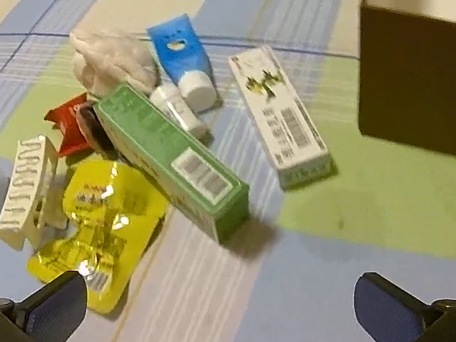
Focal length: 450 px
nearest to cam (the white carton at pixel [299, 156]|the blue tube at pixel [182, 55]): the white carton
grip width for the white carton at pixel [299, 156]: 1.5 inches
